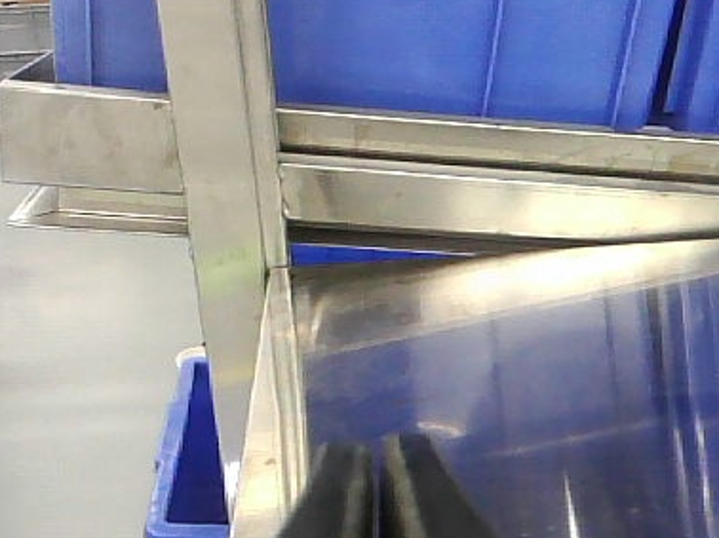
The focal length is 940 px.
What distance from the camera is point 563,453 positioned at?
0.413 metres

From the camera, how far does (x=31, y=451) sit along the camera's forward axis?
1.909 metres

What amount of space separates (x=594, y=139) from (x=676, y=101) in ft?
0.339

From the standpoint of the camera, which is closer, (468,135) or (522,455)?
(522,455)

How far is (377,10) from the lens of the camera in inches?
26.35

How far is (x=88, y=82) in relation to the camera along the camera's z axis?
672mm

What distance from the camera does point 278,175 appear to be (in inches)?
24.27

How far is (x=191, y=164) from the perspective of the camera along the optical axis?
1.989ft

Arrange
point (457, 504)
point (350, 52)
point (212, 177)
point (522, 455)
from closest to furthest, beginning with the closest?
point (457, 504) → point (522, 455) → point (212, 177) → point (350, 52)

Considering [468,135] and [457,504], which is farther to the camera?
[468,135]

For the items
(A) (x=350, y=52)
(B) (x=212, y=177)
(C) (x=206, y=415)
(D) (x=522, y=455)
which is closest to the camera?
(D) (x=522, y=455)

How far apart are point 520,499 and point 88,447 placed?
166.7 centimetres

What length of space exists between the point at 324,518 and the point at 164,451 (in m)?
0.909

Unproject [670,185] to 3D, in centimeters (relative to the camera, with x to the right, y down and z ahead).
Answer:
(22.3, -6.0, 67.3)

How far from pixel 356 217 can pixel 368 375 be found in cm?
17.9

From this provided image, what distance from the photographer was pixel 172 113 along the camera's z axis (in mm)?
596

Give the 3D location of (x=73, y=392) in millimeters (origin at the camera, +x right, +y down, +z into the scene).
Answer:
(-647, 280, 2132)

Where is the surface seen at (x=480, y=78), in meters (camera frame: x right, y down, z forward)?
(0.089, -0.140, 0.692)

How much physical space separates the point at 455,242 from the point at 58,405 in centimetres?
162.6

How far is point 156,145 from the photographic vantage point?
64.8cm

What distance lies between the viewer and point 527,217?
653 mm

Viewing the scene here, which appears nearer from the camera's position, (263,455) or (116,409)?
(263,455)

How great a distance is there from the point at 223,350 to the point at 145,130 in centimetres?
16.1
